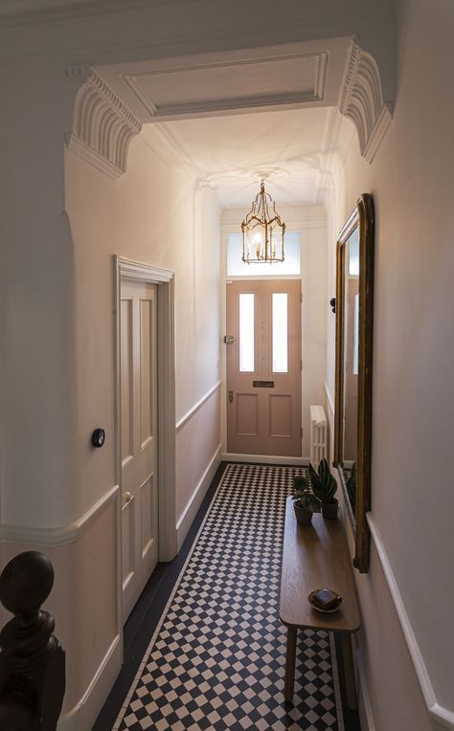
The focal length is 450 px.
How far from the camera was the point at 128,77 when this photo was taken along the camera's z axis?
1685 millimetres

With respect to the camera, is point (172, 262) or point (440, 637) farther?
point (172, 262)

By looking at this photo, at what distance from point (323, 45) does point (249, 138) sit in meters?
1.35

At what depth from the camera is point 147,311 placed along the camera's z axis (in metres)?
2.83

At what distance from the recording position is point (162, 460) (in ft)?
10.2

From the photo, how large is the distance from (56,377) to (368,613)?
1.52 metres

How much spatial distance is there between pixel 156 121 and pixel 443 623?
2.10 meters

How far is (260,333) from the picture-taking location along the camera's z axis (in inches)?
200

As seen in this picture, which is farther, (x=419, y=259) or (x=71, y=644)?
(x=71, y=644)

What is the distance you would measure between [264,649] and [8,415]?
1.74 metres

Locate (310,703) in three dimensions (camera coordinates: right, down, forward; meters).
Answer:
(0.37, 1.50, 2.02)

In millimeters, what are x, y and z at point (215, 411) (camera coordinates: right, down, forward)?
(-119, 501, 4906)

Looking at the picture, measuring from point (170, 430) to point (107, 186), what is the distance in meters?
1.65

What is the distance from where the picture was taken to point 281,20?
1451 millimetres

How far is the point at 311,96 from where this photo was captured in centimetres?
184

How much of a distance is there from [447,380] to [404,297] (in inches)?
16.8

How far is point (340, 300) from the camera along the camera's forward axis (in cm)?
273

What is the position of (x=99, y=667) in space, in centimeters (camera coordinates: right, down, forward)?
(-56, 132, 199)

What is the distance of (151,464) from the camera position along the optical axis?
298 cm

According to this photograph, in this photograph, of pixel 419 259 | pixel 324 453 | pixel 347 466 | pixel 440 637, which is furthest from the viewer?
pixel 324 453

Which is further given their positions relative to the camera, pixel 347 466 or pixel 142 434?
pixel 142 434

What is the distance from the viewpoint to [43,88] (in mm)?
1644

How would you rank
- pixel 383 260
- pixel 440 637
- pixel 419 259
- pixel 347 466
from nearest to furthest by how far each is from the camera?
pixel 440 637, pixel 419 259, pixel 383 260, pixel 347 466
